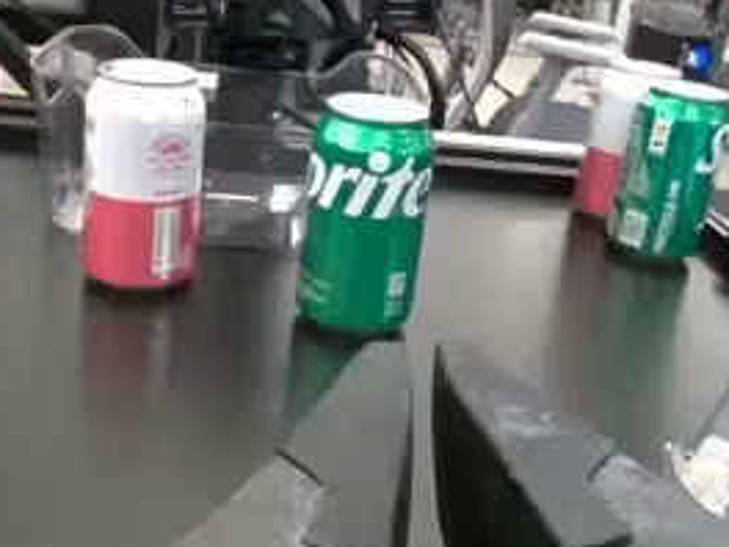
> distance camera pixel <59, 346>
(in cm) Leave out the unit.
44.2
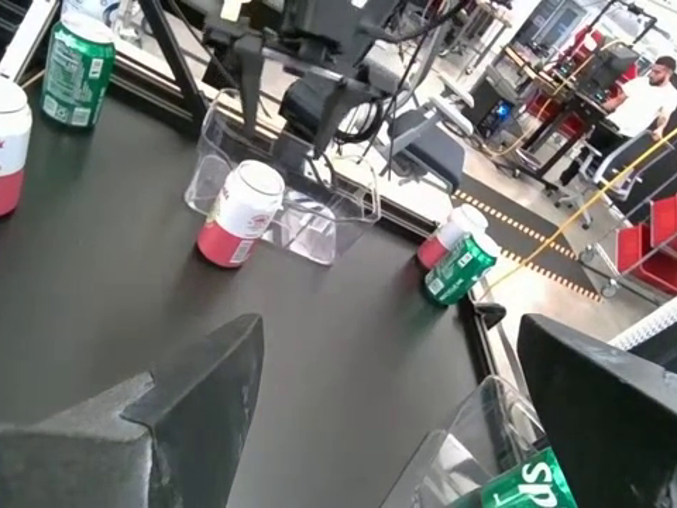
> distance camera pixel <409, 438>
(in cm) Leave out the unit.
52.9
